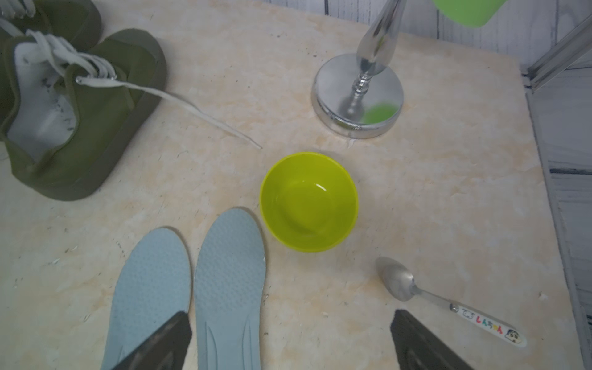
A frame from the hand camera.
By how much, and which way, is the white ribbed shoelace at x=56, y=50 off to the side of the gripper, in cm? It's 26.8 cm left.
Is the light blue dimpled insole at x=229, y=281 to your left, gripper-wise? yes
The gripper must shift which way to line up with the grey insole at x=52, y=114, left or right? The answer is left.
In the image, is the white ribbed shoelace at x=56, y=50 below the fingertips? No.
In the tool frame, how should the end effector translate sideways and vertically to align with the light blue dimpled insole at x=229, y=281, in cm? Move 7.7 cm left and 10.8 cm down.
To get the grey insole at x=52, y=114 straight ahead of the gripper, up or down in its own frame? It's up in the gripper's frame.
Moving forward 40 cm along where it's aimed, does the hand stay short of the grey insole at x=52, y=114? no
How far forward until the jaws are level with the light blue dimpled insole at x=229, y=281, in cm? Roughly 11.4 cm ahead of the tips.
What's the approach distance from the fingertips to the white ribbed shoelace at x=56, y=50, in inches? Estimated 8.3 in.
